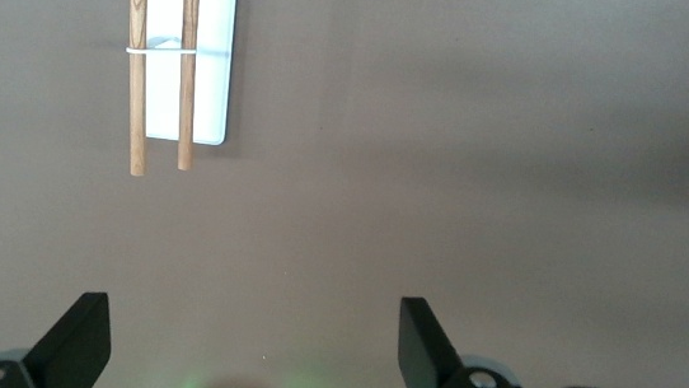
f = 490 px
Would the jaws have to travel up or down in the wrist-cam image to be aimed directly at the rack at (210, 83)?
Up.
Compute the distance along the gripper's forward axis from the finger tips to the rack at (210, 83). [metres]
0.412 meters.
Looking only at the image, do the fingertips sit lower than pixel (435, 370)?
No.
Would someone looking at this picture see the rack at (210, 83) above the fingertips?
Yes.
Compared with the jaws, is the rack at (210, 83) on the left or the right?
Left.
